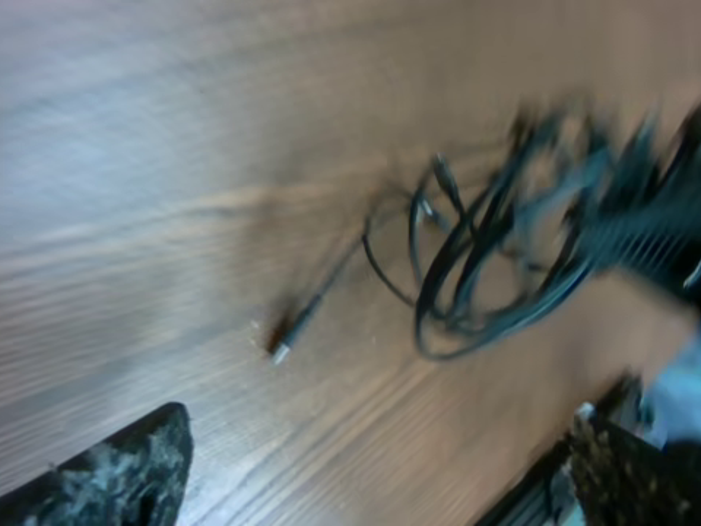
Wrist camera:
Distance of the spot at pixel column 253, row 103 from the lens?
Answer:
0.290 m.
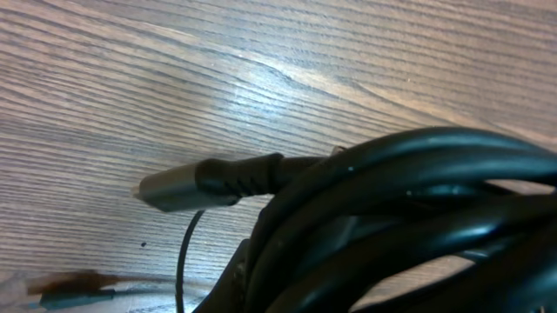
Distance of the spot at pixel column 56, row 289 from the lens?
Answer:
0.177 m.
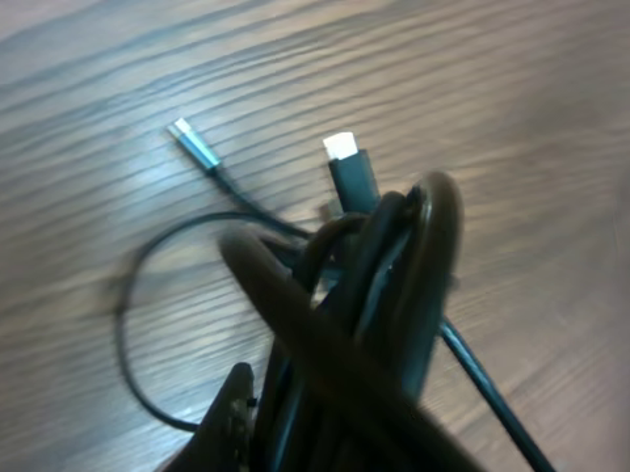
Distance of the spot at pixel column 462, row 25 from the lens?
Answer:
0.274 m.
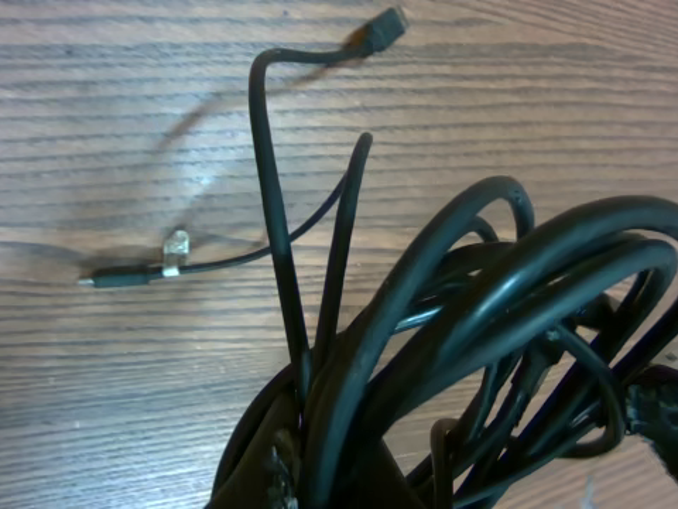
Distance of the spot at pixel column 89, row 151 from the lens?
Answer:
0.185 m.
